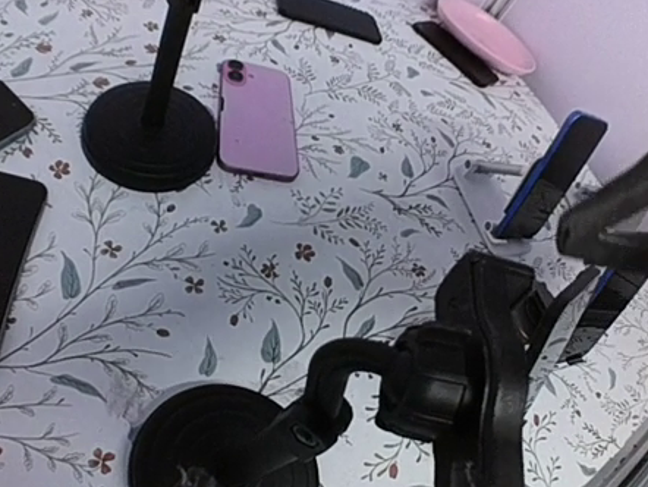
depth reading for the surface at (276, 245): 0.377 meters
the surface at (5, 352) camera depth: 0.252 meters
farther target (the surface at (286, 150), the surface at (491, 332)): the surface at (286, 150)
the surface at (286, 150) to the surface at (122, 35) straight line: 0.207 meters
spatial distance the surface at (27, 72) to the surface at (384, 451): 0.419 meters
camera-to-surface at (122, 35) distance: 0.437 meters
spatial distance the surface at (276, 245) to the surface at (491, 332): 0.272 meters
